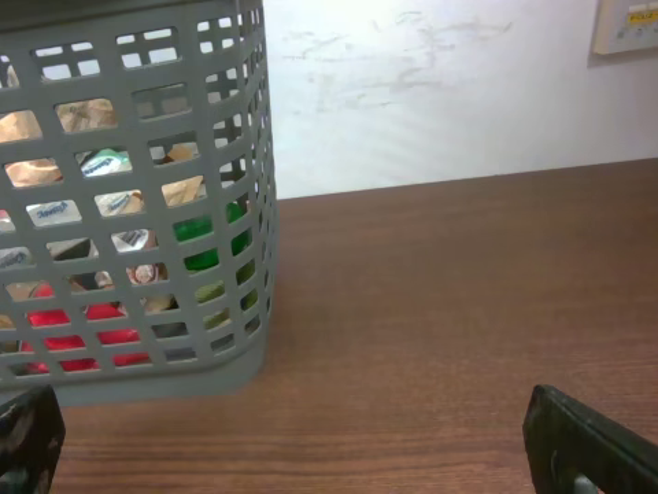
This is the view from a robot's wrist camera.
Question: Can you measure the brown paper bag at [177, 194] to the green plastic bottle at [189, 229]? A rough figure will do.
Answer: Roughly 24 millimeters in a straight line.

